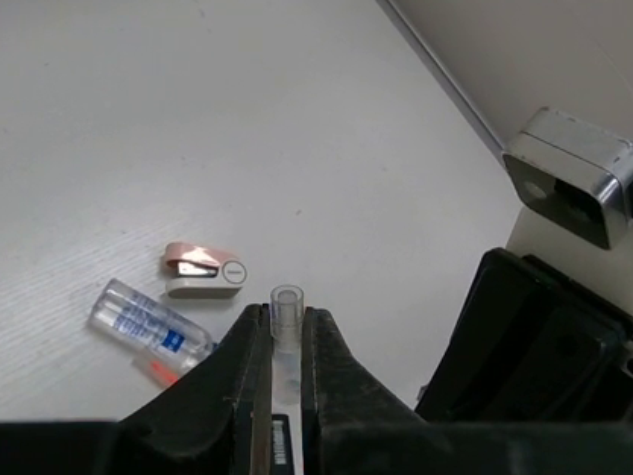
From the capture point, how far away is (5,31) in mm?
507

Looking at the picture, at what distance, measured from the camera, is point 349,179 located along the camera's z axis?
0.62 meters

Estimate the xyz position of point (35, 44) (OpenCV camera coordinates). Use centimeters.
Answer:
(-24.4, -16.7, 51.6)

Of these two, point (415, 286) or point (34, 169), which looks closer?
point (34, 169)

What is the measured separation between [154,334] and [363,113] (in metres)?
0.37

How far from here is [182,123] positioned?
21.77 inches

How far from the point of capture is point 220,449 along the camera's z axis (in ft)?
0.20

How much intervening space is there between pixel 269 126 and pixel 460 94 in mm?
327

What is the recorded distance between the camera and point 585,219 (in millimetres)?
203

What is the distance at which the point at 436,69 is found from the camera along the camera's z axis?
2.602 feet

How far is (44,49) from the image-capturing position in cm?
51.7

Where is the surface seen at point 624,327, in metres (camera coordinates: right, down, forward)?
(0.109, 0.032, 0.208)

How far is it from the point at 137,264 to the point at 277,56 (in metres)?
0.30

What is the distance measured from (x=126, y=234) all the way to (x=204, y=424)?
0.43 metres

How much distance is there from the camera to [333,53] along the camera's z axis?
695 millimetres

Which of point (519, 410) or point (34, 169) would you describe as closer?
point (519, 410)

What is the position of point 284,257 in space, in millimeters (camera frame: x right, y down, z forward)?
(-29, 18, 541)

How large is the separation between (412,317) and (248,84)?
289 millimetres

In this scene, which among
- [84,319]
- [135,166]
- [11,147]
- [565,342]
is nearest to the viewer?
[565,342]

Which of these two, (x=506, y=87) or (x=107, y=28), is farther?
(x=506, y=87)

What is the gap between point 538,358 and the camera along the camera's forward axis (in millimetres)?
210

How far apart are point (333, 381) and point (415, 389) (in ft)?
1.56

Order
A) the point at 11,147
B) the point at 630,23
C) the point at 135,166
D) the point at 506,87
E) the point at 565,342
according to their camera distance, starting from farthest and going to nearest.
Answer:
the point at 506,87 → the point at 630,23 → the point at 135,166 → the point at 11,147 → the point at 565,342
